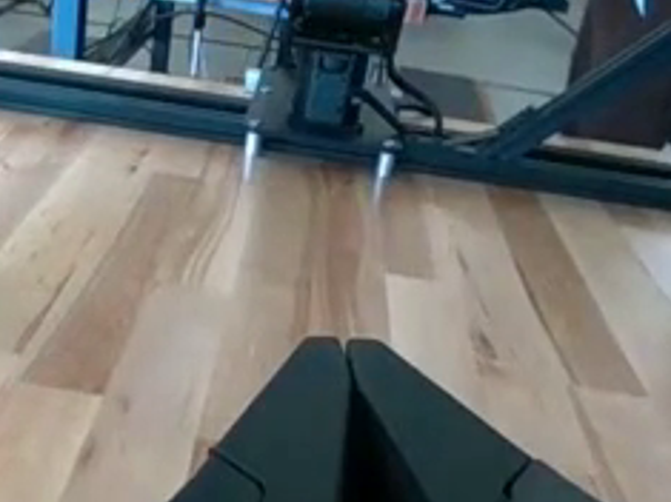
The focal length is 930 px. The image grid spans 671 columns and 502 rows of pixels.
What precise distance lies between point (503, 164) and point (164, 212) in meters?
0.299

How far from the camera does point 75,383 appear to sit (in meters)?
0.411

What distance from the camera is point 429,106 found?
81.8cm

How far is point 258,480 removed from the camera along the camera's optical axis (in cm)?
7.0

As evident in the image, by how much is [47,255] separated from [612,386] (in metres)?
0.317

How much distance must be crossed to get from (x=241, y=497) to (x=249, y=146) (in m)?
0.677

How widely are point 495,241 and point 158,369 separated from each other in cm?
30.0

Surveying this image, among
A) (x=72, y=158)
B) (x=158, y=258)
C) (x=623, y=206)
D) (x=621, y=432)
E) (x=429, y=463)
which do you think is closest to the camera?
(x=429, y=463)

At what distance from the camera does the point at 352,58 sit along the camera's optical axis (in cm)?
72.8

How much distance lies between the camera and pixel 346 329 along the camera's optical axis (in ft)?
1.637

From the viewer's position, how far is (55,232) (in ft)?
1.786

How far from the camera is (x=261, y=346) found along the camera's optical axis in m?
0.468

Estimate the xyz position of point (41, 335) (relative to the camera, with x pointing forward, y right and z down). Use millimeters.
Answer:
(443, -144, 41)

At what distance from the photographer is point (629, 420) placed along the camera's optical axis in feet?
1.529

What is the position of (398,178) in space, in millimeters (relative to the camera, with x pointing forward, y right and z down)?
(740, 48, -58)

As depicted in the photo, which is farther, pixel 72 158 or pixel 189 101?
pixel 189 101

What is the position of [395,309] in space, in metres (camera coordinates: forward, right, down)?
(0.530, 0.033, 0.033)

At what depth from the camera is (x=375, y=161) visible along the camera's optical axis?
749mm

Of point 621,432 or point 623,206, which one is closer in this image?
point 621,432

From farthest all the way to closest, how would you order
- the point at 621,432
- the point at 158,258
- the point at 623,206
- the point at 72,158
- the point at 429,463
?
1. the point at 623,206
2. the point at 72,158
3. the point at 158,258
4. the point at 621,432
5. the point at 429,463

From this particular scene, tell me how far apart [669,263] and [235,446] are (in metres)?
0.637

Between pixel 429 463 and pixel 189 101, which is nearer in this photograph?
pixel 429 463

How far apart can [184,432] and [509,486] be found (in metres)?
0.335
